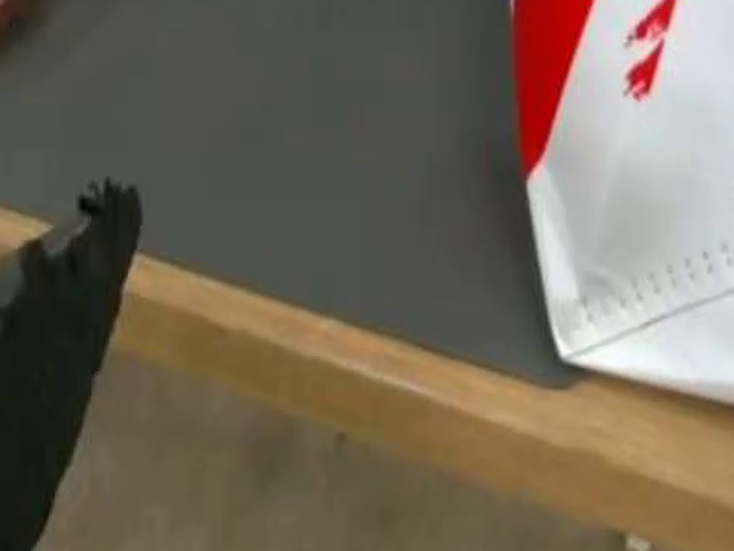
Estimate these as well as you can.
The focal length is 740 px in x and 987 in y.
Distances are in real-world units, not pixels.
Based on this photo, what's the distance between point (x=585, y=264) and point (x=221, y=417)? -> 1018 millimeters
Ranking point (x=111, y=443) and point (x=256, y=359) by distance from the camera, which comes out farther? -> Point (x=111, y=443)
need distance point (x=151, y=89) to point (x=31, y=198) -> 60 millimeters
